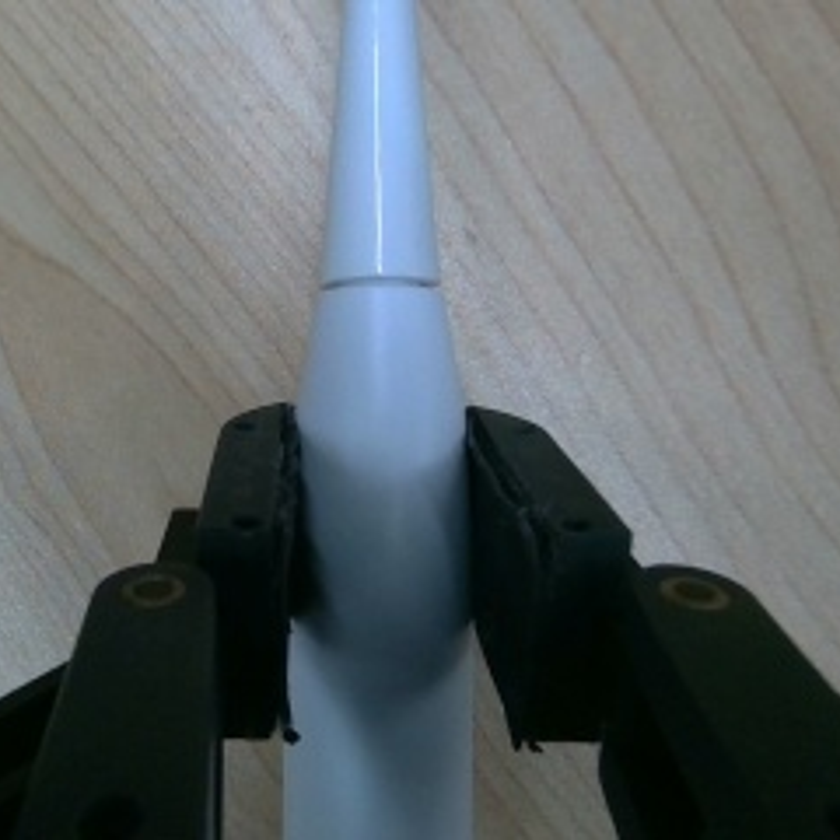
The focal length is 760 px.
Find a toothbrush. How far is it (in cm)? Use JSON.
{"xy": [379, 211], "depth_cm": 8.8}
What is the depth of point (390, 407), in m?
0.09
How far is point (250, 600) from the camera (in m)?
0.07
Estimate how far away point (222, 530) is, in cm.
7.3
